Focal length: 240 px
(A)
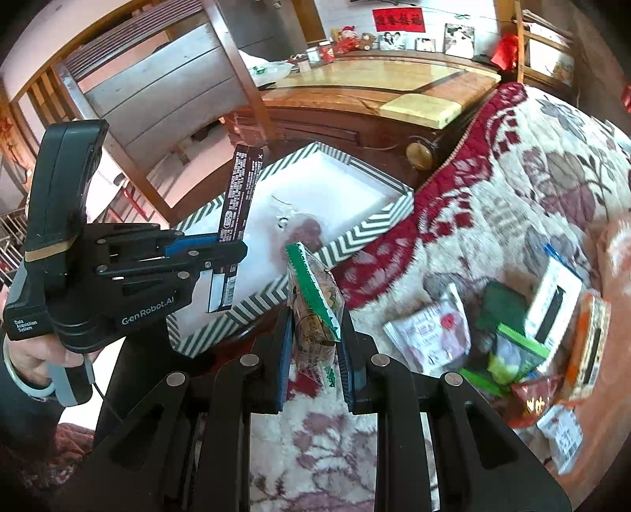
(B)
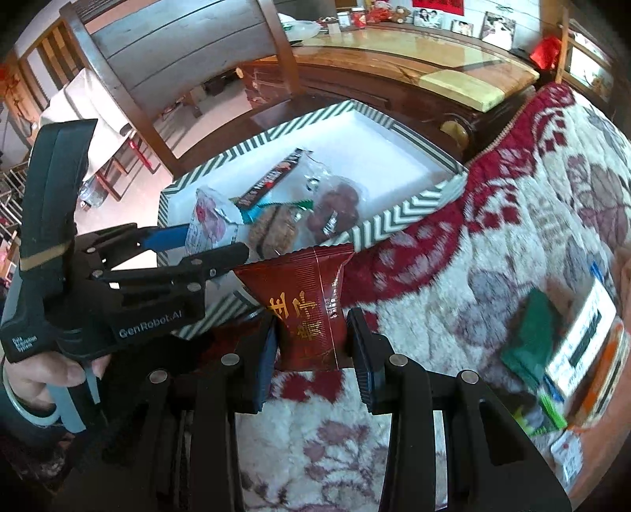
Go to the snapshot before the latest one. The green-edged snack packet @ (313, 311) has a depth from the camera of 10.2 cm.
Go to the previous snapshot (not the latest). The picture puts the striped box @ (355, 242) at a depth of 25.8 cm.
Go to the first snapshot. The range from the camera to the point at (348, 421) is 17.8 cm.
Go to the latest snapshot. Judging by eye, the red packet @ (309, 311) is 10.0 cm from the camera.
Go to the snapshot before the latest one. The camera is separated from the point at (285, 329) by 9.9 cm.
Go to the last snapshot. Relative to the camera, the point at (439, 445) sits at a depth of 12.3 cm.
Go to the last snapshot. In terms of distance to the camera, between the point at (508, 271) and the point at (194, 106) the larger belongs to the point at (194, 106).
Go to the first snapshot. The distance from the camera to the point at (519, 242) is 22.4 cm.
